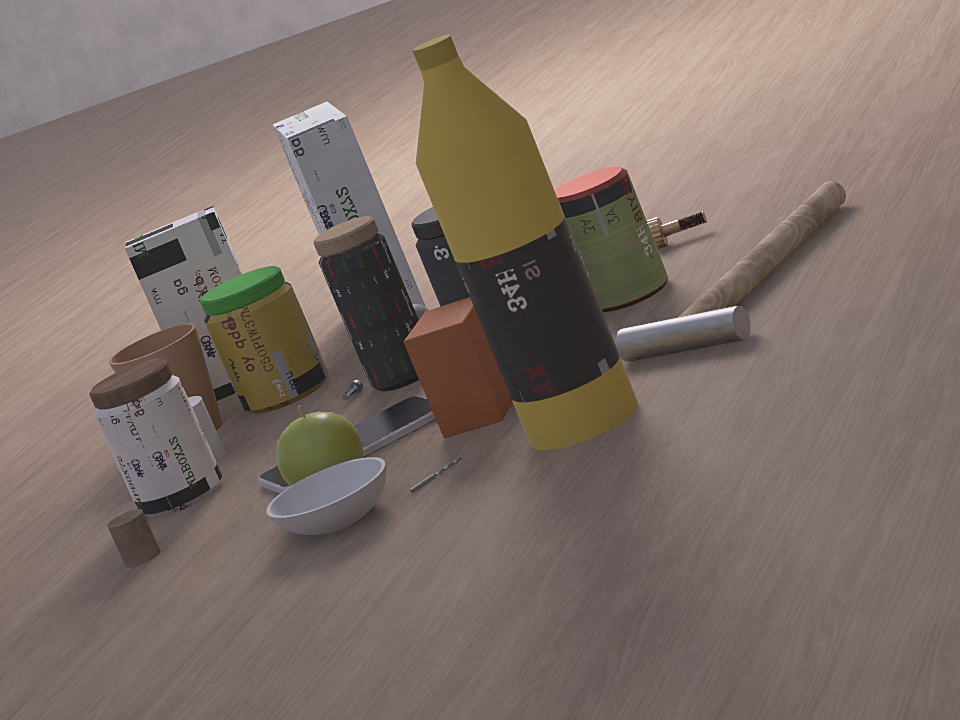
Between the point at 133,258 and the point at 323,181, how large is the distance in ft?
0.646

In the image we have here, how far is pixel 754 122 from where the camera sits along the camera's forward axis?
8.620 feet

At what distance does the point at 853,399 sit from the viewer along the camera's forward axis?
1662 mm

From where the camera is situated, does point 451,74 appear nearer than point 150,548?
Yes

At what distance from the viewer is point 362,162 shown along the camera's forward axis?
232.8cm

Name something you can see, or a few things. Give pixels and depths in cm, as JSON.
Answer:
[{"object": "jar", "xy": [263, 340], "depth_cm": 222.8}, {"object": "bottle", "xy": [517, 257], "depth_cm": 176.8}]

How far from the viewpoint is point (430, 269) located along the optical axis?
6.769 feet

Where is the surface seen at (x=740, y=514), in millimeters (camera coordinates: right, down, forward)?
(165, 98, 1540)

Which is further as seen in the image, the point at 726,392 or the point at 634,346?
the point at 634,346

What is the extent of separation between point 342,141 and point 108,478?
0.389m

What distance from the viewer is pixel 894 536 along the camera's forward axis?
1.411m

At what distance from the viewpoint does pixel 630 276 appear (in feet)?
6.902

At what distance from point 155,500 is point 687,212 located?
0.624 m

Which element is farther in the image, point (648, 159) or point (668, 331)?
point (648, 159)

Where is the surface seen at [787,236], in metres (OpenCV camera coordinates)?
(0.260, -0.104, 2.055)

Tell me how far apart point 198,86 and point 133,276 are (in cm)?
191.9

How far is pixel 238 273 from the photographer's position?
7.705 feet

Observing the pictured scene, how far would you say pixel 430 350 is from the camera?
1928 mm
